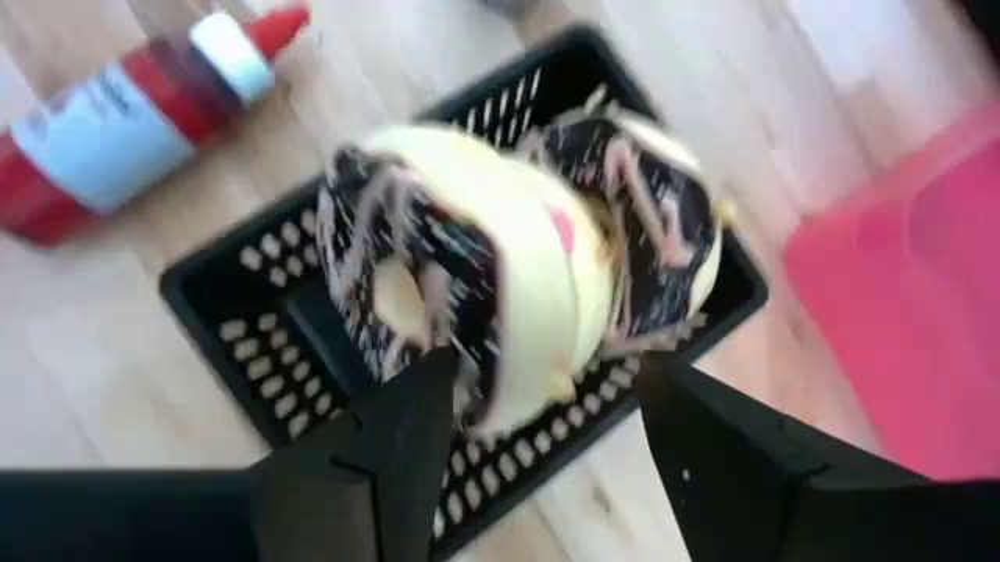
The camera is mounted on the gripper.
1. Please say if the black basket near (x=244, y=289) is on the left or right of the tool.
Left
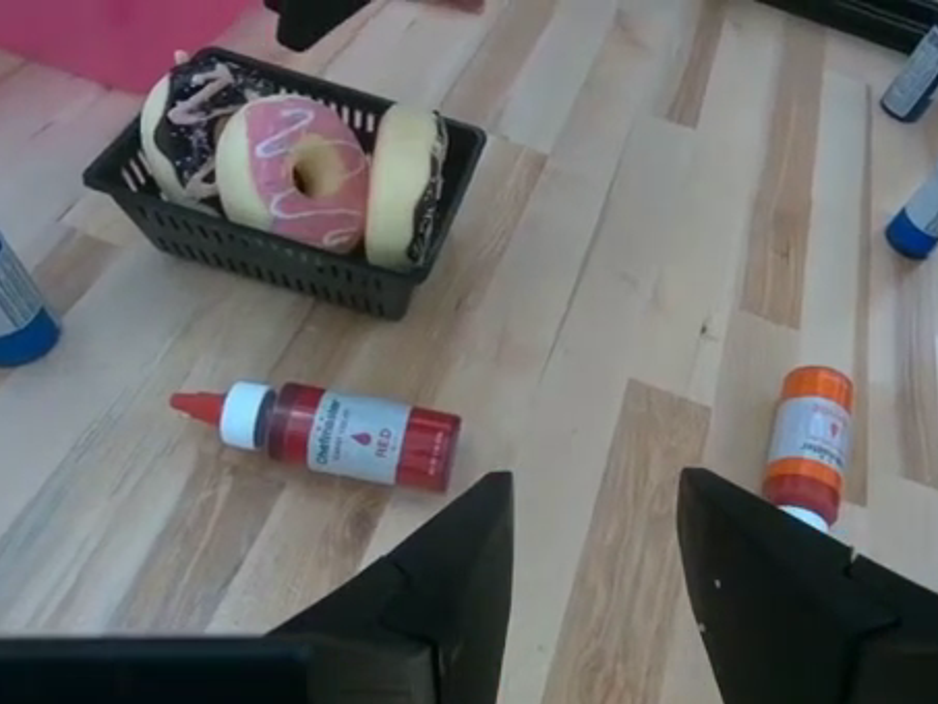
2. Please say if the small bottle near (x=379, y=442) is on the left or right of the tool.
Left
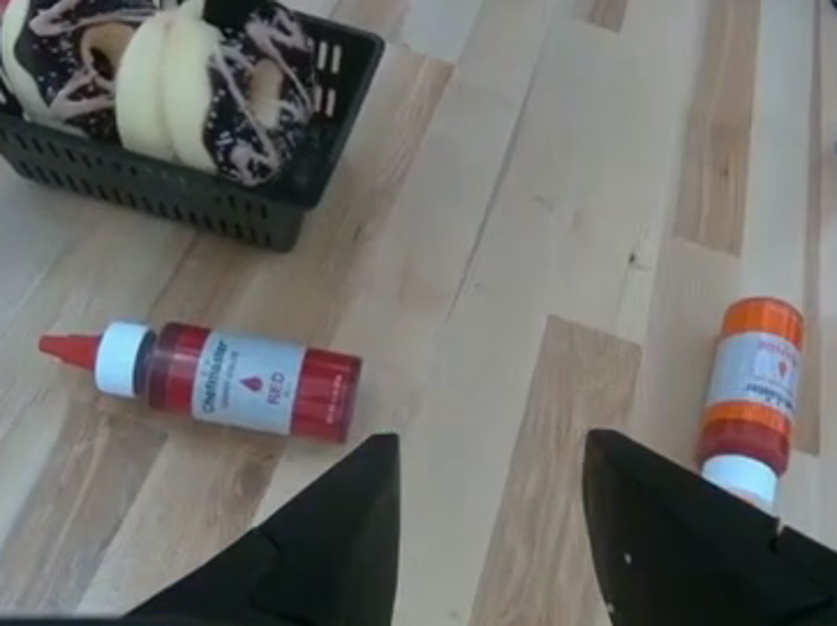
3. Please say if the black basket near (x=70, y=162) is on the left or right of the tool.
Left
